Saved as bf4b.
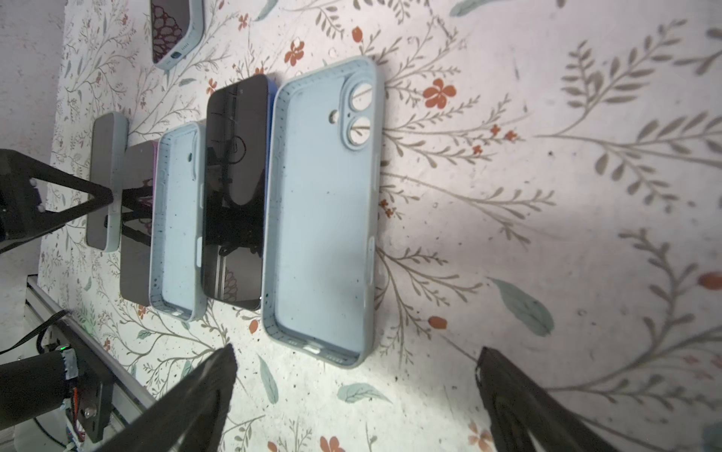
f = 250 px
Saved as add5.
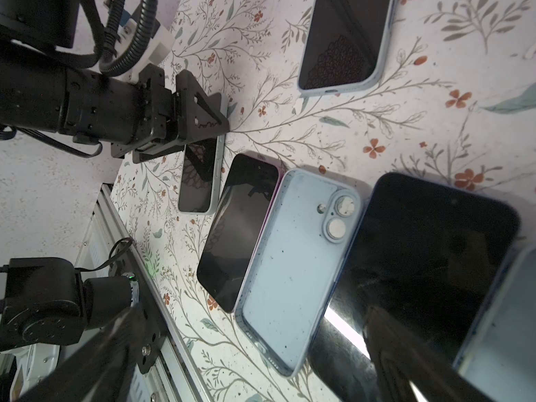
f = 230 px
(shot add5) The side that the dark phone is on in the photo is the right.
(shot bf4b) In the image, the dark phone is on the left.
